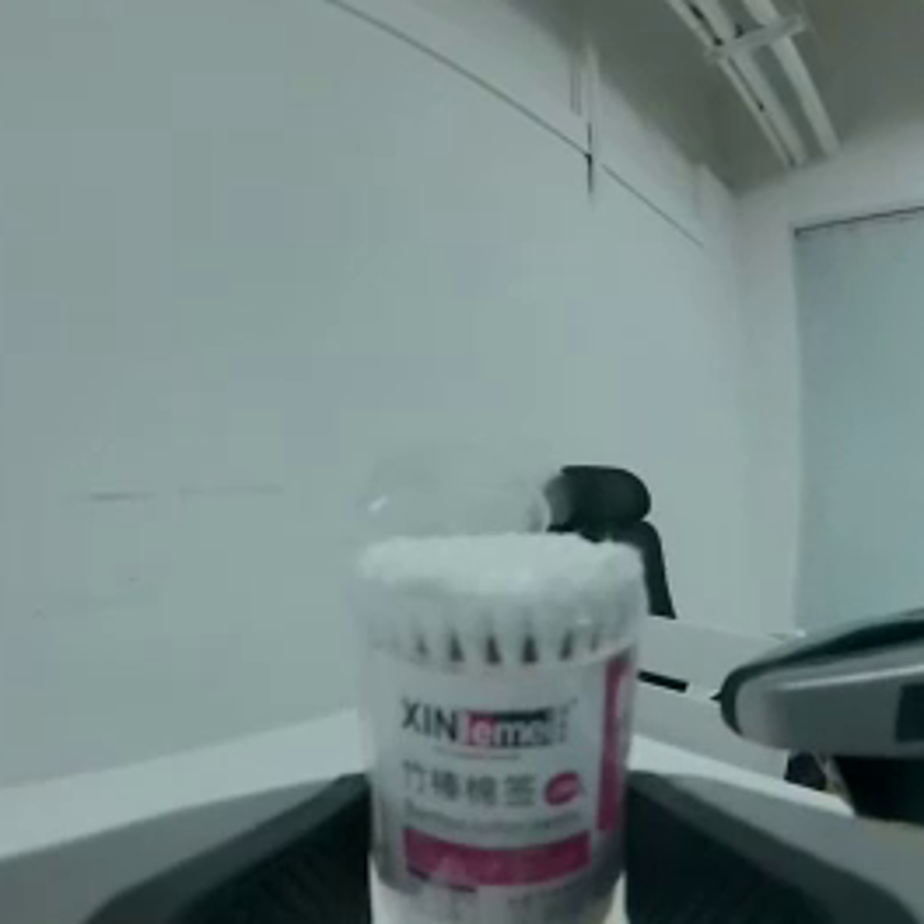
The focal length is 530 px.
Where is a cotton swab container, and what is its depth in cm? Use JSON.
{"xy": [502, 642], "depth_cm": 7.6}
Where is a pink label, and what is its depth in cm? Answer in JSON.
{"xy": [474, 866], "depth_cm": 8.0}
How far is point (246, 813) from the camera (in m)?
0.074
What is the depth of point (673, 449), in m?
1.881
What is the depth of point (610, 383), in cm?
157.6
